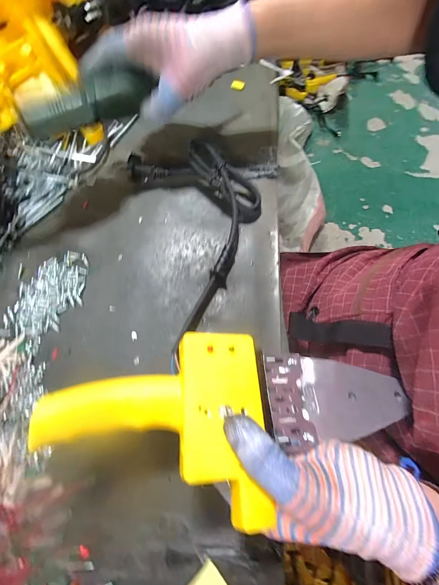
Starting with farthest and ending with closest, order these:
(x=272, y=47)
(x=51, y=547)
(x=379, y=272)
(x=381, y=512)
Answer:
1. (x=379, y=272)
2. (x=272, y=47)
3. (x=51, y=547)
4. (x=381, y=512)

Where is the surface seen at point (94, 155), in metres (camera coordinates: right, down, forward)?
(-0.161, -0.176, 0.362)

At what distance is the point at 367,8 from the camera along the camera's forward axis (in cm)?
25.5

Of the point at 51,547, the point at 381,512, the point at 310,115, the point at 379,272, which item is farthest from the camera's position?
the point at 310,115

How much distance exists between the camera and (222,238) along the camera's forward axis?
1.059ft

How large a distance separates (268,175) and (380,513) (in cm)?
33.6

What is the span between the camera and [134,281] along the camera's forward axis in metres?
0.31

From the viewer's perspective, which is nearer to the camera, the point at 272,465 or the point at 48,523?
the point at 272,465

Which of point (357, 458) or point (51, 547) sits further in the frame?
point (51, 547)

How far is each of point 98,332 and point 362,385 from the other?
0.870 feet

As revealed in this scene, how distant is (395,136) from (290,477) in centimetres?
169.6

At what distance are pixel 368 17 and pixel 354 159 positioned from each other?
1.22 m

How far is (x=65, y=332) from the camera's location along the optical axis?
0.29 metres

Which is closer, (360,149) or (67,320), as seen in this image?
(67,320)

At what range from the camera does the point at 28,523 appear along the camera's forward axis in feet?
0.76

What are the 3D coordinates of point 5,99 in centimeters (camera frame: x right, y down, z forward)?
(-25.6, -23.1, 33.5)

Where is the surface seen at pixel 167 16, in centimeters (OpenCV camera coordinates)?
(-4.9, -26.0, 26.4)

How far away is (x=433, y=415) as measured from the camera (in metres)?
0.21

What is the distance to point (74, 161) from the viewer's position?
358 mm

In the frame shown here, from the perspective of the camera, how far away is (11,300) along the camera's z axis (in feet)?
1.01

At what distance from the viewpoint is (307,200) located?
114.7cm

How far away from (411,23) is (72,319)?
435mm

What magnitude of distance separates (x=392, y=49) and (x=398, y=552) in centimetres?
42.0
